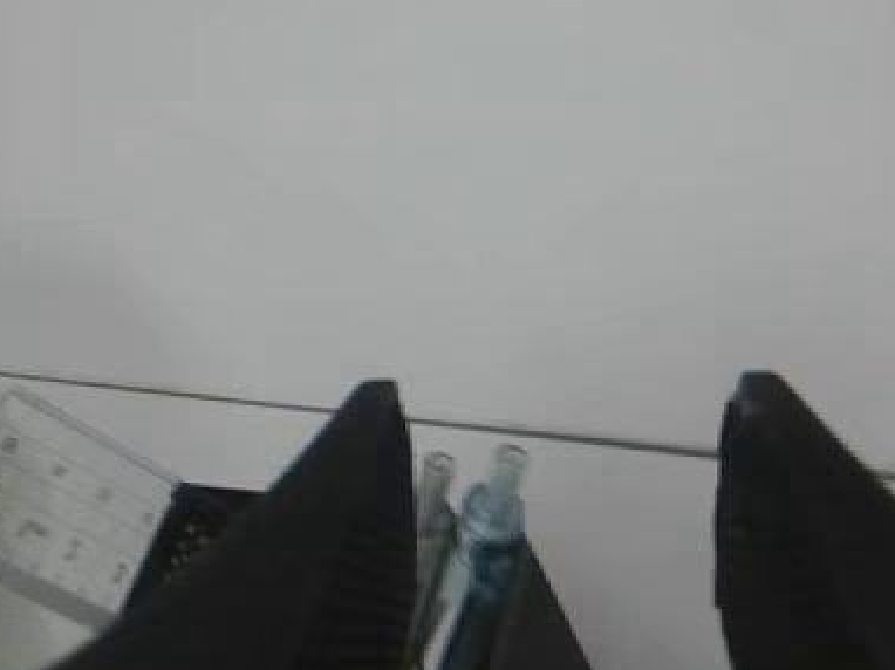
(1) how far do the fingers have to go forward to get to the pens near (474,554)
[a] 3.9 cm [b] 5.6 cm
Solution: [b]
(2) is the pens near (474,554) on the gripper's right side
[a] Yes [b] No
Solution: [b]
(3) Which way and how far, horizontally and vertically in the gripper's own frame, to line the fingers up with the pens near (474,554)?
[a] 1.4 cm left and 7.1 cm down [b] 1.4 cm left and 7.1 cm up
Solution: [a]
